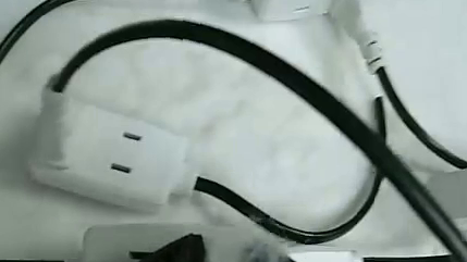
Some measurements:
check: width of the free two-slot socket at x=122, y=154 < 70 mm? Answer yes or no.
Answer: Yes
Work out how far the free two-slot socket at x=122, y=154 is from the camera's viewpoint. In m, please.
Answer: About 0.167 m.
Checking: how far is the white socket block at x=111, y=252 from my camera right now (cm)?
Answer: It's roughly 14.5 cm from the lens.
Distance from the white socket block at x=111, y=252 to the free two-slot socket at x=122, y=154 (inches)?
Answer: It's about 1.5 in.
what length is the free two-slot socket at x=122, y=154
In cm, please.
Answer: I make the free two-slot socket at x=122, y=154 about 4.9 cm.
